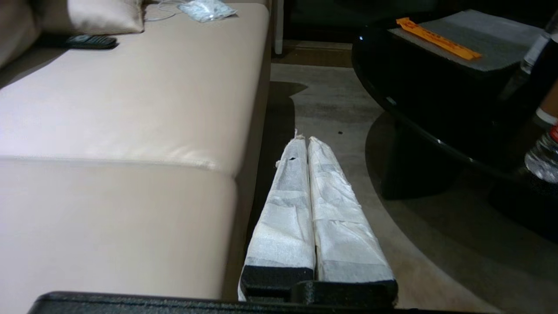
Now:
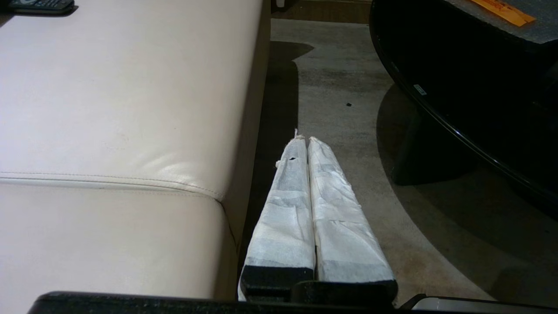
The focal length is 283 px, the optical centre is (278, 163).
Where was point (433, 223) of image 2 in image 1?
[419, 232]
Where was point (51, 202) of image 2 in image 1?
[101, 174]
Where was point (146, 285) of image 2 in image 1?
[177, 227]
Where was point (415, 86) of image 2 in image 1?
[387, 98]
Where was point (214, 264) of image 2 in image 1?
[229, 218]
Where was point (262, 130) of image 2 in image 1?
[262, 153]
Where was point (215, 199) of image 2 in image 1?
[230, 175]
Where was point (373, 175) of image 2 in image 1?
[363, 191]
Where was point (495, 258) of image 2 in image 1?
[478, 262]
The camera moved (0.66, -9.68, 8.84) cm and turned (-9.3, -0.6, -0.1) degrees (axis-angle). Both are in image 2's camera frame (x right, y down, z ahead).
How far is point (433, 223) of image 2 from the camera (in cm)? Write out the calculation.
Same point in image 1: (419, 232)
Lens distortion: small
With the camera's turn undone = (419, 232) rotated by (9.3, 0.6, 0.1) degrees = (419, 185)
Disparity in y = 185 - 223 = -38 px
Pixels from centre = 185 - 163 = 22 px
Depth = (focal length * move down - pixels from centre * move ahead) / disparity = (283 * (-9.68) - 22 * 8.84) / (-38) = (-2739.44 - 194.48) / (-38) = -2933.92 / (-38) = 77.2 cm
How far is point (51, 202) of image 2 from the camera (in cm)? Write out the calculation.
Same point in image 1: (101, 174)
Lens distortion: small
With the camera's turn undone = (101, 174) rotated by (9.3, 0.6, 0.1) degrees = (104, 128)
Disparity in y = 128 - 202 = -74 px
Pixels from centre = 128 - 163 = -35 px
Depth = (focal length * move down - pixels from centre * move ahead) / disparity = (283 * (-9.68) - (-35) * 8.84) / (-74) = (-2739.44 - (-309.4)) / (-74) = -2430.04 / (-74) = 32.8 cm
